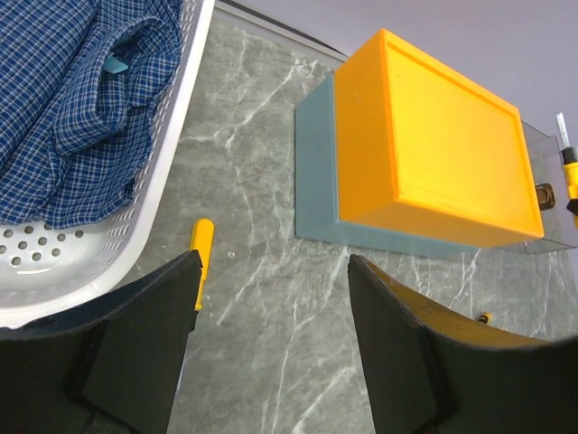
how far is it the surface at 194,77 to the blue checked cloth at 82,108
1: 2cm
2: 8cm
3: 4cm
2
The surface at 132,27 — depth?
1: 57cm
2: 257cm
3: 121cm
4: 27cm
4
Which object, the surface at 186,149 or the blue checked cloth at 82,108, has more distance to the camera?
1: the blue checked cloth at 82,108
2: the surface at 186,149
2
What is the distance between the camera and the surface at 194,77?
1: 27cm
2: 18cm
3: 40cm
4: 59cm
1
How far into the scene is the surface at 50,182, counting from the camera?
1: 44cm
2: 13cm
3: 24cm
3
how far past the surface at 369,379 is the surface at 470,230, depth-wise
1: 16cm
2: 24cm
2
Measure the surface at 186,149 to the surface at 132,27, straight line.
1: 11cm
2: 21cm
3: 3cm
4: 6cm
1
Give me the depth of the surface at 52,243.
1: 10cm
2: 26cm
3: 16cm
2
